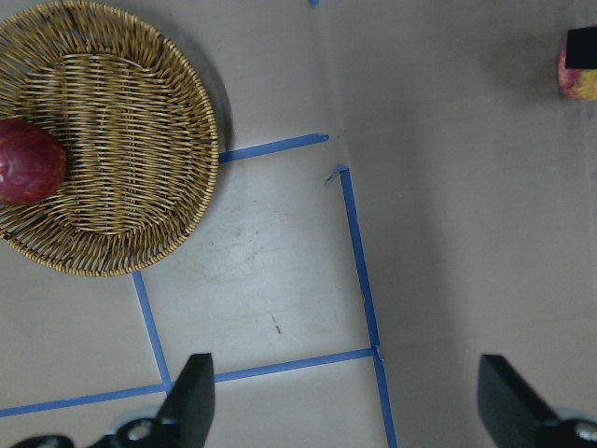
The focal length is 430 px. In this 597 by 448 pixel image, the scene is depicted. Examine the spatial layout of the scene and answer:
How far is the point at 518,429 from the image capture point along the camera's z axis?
11.7 centimetres

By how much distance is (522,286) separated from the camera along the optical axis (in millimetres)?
449

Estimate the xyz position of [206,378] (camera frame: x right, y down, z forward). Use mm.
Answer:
(-31, 50, 138)

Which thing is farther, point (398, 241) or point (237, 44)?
point (398, 241)

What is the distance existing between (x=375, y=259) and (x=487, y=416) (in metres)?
0.312

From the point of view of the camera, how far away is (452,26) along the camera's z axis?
0.404 metres

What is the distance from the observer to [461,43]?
0.407 m

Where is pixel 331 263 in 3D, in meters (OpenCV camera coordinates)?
(0.030, 0.042, 0.451)

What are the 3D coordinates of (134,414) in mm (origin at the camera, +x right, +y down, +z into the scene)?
(-191, 218, 489)

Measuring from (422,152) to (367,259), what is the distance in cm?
12.2

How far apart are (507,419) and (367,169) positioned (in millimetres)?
328

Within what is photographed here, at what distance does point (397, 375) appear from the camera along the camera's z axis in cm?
47.2

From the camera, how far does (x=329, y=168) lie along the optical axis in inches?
17.02

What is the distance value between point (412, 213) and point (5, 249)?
16.89 inches

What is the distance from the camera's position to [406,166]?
0.430m

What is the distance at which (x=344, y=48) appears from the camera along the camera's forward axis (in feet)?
1.347

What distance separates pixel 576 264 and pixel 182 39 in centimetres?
45.5

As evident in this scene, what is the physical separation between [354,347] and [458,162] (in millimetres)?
222

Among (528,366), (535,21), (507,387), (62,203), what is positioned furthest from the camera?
(528,366)

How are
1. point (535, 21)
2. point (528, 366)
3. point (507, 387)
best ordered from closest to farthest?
point (507, 387) → point (535, 21) → point (528, 366)

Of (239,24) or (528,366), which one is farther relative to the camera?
(528,366)

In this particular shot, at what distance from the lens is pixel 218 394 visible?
1.581ft

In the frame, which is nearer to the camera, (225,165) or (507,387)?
(507,387)
